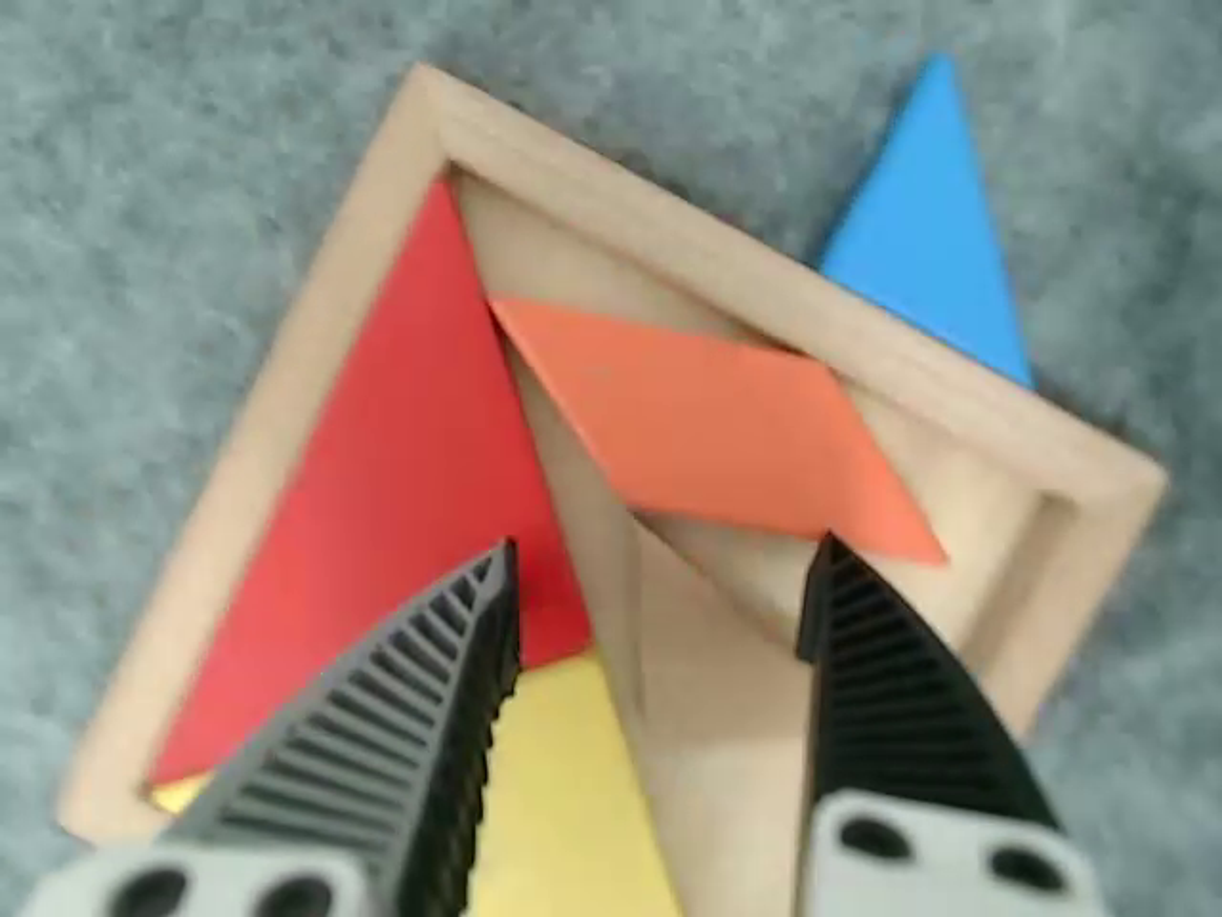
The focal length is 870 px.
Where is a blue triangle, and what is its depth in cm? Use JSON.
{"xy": [927, 201], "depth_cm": 10.7}
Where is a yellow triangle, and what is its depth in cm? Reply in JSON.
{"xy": [564, 805], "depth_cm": 12.1}
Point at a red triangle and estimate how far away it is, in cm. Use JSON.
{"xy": [384, 518], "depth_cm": 11.6}
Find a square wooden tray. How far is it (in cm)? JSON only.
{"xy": [631, 191], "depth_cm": 10.7}
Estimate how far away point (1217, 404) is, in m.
0.116
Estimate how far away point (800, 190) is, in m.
0.110
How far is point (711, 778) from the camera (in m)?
0.122
